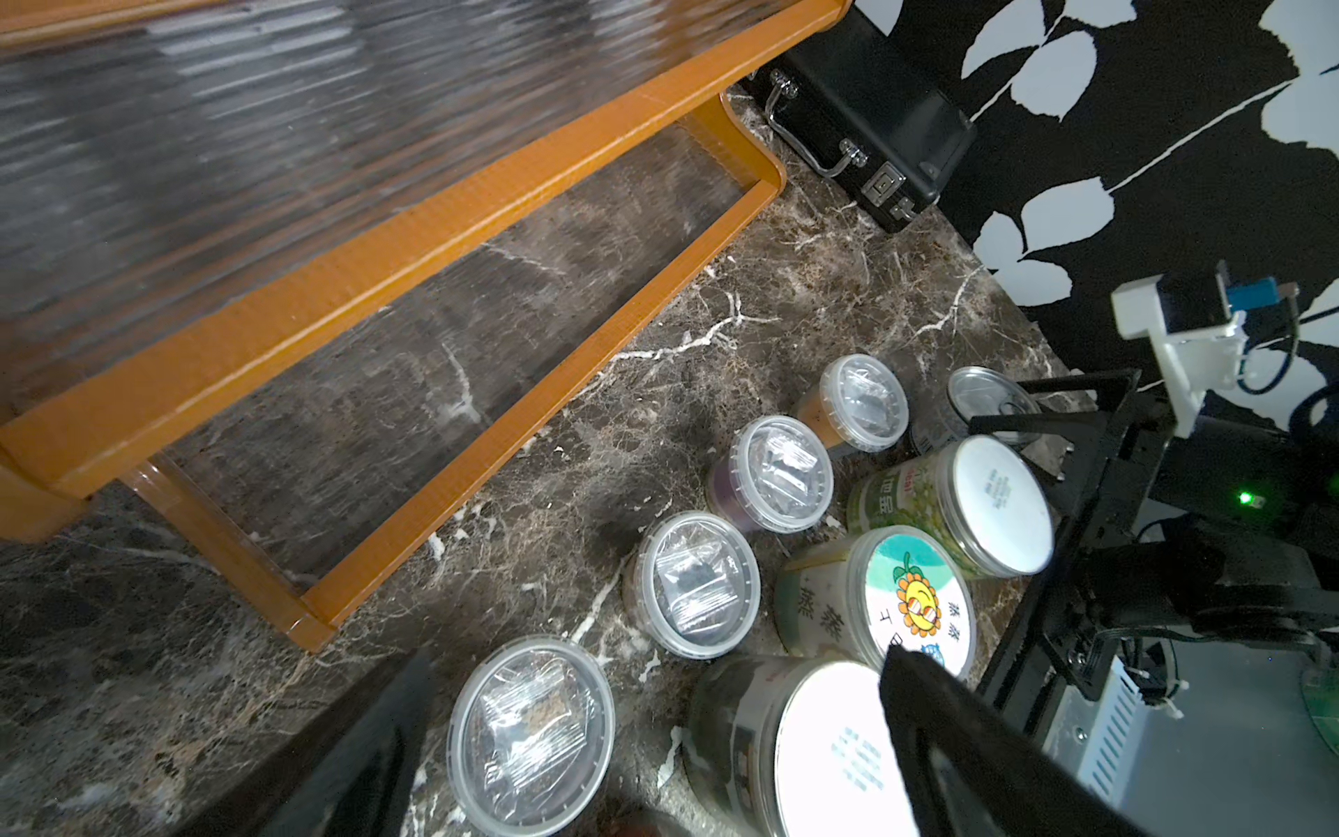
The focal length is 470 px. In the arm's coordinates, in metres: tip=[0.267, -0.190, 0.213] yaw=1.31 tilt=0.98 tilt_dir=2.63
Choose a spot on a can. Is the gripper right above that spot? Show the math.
Can: at (964, 492)
Spot straight below the gripper: (552, 663)
Gap right in the picture ≈ 0.243 m
Gap up in the picture ≈ 0.088 m
Picture right, in the arm's axes = (cos(yaw), sin(yaw)) = (cos(1.31), sin(1.31)) = (0.258, 0.966)
Picture up, in the arm's axes = (-sin(yaw), cos(yaw)) = (-0.966, 0.258)
Move = gap right * picture right + gap up * picture up = 0.243 * (0.258, 0.966) + 0.088 * (-0.966, 0.258) = (-0.022, 0.257) m
Goal = tip + move = (0.267, -0.190) + (-0.022, 0.257) = (0.245, 0.067) m
Length of the move = sqrt((-0.022)^2 + 0.257^2) = 0.258 m
Lined up (within 0.02 m)? 0.258 >= 0.02, so no
